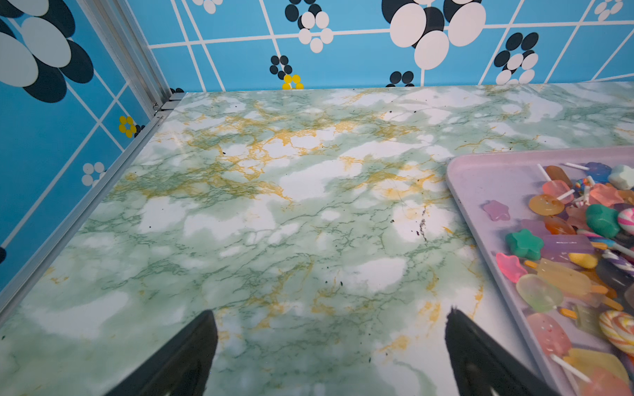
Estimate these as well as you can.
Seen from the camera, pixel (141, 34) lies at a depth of 36 centimetres.
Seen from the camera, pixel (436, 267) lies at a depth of 19 centimetres.
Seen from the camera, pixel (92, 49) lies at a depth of 31 centimetres.
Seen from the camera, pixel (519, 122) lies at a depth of 31 centimetres.
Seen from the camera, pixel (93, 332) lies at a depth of 17 centimetres.
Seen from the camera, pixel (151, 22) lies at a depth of 35 centimetres.
